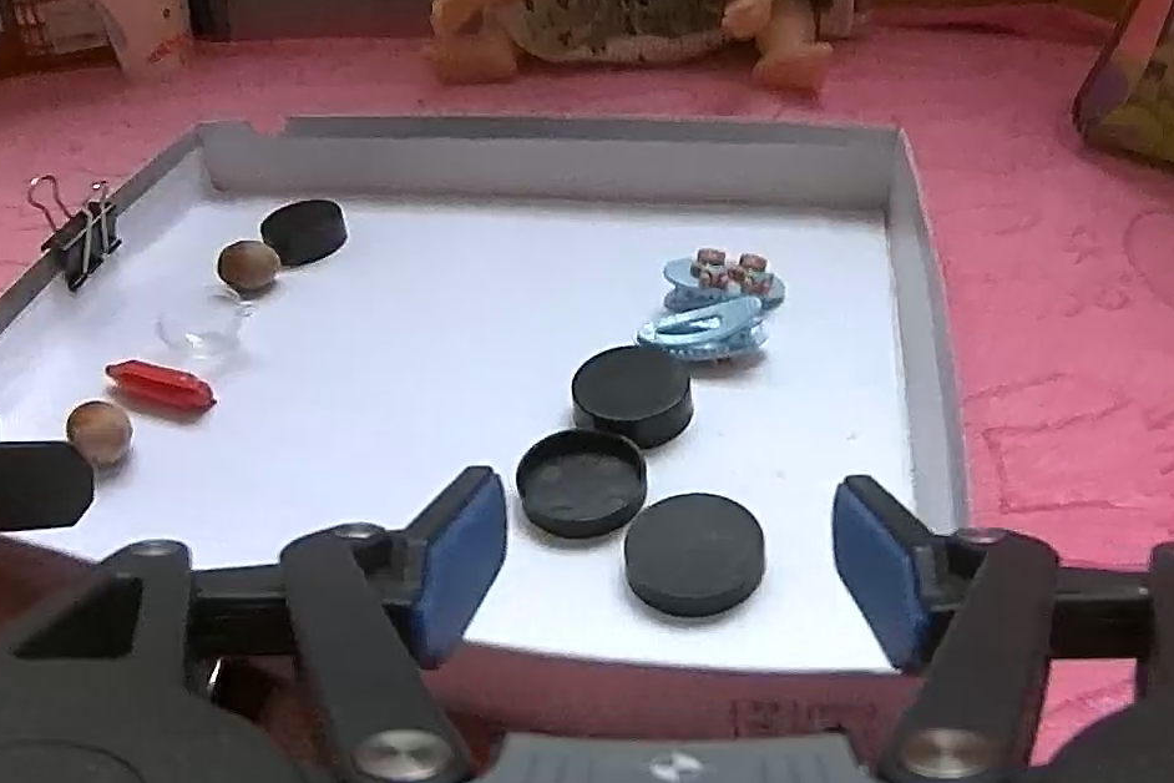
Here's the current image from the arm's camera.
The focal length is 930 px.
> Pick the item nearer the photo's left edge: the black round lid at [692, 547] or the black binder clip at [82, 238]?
the black binder clip
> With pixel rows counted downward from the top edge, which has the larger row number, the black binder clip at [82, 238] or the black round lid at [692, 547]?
the black round lid
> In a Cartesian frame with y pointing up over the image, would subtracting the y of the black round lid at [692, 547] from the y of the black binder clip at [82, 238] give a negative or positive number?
positive
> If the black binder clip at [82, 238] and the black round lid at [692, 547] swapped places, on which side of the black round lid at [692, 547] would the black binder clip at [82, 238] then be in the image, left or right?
right
